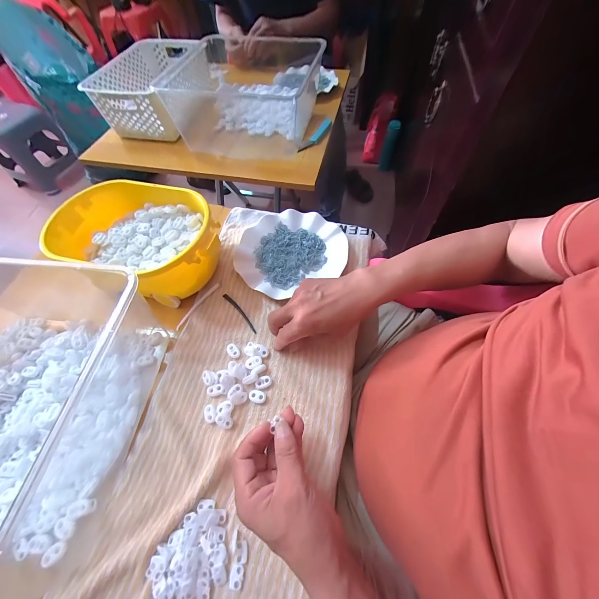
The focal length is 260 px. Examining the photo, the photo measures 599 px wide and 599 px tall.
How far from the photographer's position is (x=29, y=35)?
36.72 inches

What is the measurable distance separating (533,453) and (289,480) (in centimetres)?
18.4

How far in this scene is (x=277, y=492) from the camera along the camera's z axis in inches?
8.94

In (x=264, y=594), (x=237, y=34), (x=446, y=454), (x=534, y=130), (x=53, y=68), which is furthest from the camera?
(x=53, y=68)

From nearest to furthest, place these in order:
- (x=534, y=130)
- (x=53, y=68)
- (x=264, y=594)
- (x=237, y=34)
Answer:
(x=264, y=594) → (x=534, y=130) → (x=237, y=34) → (x=53, y=68)

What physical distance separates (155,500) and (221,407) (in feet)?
0.374

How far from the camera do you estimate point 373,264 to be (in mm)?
455

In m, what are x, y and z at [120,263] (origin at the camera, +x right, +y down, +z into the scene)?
(-0.270, -0.055, 0.391)

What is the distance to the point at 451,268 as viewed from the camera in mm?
341

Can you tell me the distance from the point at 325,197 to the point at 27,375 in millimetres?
1102

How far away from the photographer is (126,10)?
4.573ft

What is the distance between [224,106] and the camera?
0.668 meters

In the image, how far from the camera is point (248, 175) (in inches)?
22.94

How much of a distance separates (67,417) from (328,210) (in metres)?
1.150

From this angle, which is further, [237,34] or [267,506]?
[237,34]

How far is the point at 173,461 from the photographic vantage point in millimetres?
309

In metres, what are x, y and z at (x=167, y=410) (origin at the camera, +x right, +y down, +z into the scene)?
(-0.171, 0.144, 0.335)

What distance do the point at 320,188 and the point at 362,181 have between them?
0.736 ft

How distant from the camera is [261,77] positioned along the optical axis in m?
0.836

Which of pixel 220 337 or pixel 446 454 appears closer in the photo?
pixel 446 454

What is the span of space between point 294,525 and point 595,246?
0.358 m

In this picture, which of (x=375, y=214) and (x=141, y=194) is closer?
(x=141, y=194)

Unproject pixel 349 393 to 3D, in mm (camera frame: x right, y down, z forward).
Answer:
(66, 123, 339)
